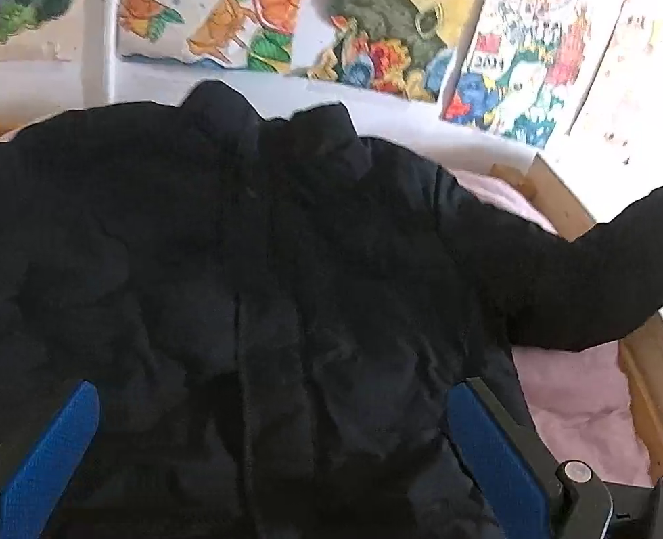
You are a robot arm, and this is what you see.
<question>Say the depth of the black padded jacket at (241, 318).</question>
<answer>approximately 348 mm</answer>
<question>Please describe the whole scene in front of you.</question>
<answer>A black, high-collared jacket is spread out over pink fabric and fills most of my view, with one sleeve stretched out to the right. A wooden edge runs along the right side, and colorful illustrated sheets line the white surface at the top. My gripper's blue fingers reach in from the lower left and lower right.</answer>
<question>What depth would a depth sensor at the camera report for the spot at (132, 470)?</question>
<answer>approximately 236 mm</answer>
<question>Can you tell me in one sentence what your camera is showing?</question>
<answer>A black jacket is laid out on pink fabric in front of my two blue gripper fingers, with colorful pictures behind it.</answer>
